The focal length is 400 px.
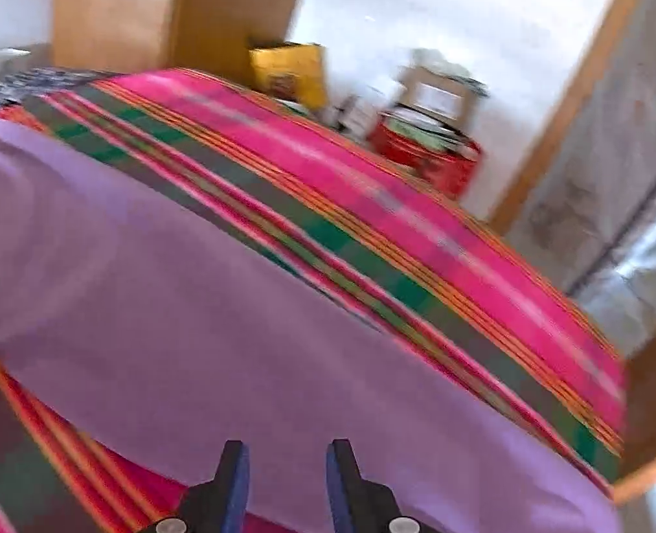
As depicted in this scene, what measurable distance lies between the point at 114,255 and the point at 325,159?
0.265 m

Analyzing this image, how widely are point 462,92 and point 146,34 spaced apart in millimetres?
903

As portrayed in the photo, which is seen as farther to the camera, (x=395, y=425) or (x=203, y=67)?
(x=203, y=67)

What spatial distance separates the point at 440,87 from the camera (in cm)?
105.2

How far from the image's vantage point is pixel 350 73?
51.37 inches

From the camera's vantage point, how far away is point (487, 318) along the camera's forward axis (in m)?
0.317

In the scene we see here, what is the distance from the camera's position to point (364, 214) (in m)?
0.368

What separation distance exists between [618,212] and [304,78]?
4.052ft

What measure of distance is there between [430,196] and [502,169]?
2.883ft

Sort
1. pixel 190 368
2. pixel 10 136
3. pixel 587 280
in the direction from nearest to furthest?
pixel 190 368 < pixel 10 136 < pixel 587 280

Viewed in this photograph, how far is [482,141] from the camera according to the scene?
1.163 meters

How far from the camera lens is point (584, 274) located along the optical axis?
54.58 inches

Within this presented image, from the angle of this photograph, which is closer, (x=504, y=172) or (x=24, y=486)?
(x=24, y=486)

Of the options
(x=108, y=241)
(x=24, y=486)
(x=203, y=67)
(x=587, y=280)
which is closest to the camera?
(x=24, y=486)

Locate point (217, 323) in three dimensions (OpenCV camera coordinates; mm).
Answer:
(-60, 31, 211)

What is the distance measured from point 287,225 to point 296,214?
0.020 metres

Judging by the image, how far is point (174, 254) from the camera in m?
0.238

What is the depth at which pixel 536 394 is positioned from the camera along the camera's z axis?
27.0 centimetres

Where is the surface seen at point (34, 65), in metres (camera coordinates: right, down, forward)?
(-1.153, -0.932, 1.168)

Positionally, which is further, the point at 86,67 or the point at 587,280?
the point at 587,280

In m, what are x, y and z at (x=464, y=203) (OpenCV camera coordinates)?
(0.458, -0.227, 1.278)

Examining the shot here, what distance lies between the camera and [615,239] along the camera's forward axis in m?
1.254

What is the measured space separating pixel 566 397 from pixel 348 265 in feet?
0.710
